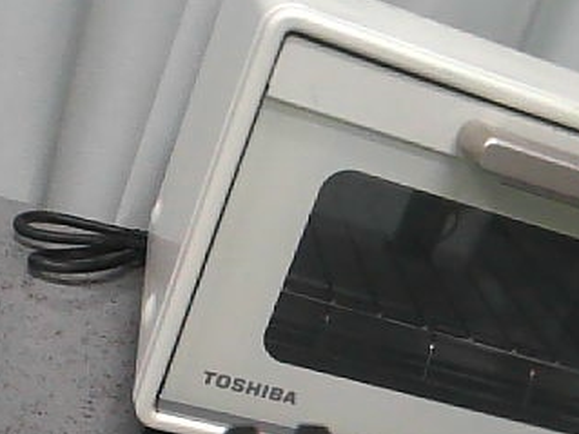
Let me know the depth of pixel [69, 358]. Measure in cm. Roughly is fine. 45 centimetres.
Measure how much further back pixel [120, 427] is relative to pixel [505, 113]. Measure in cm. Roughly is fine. 8 centimetres.
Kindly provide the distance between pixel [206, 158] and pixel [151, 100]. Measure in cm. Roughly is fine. 26 centimetres.
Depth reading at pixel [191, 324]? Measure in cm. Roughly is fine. 36 centimetres.
